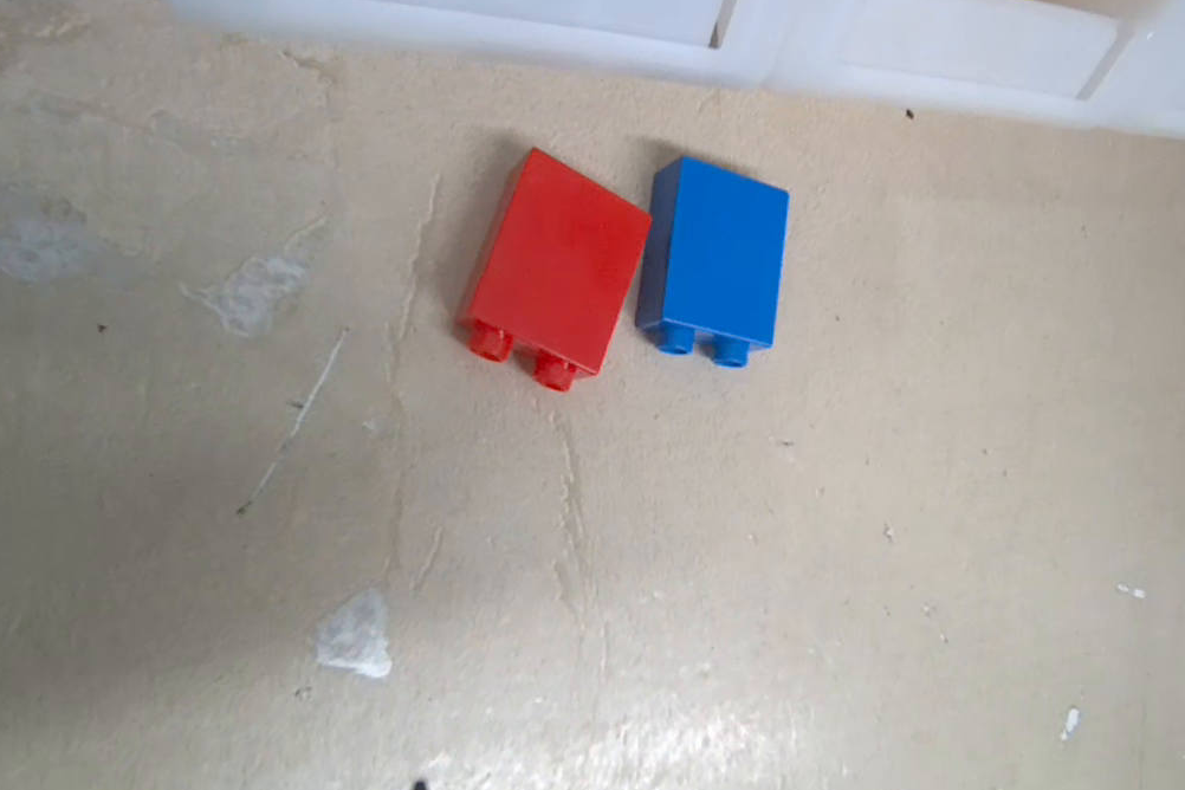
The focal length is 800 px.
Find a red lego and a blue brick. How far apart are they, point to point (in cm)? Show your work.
Red lego: pixel (570, 234), depth ~ 17.8 cm
Blue brick: pixel (720, 215), depth ~ 19.4 cm
Difference in the image plane ~ 3.6 cm
Depth difference = 19.4 - 17.8 = 1.6 cm
Straight-line distance = sqrt(difference in the image plane**2 + depth difference**2) = sqrt(3.6**2 + 1.6**2) = 3.9 cm
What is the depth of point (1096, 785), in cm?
26.2
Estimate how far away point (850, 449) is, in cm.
22.7
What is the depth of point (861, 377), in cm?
23.0
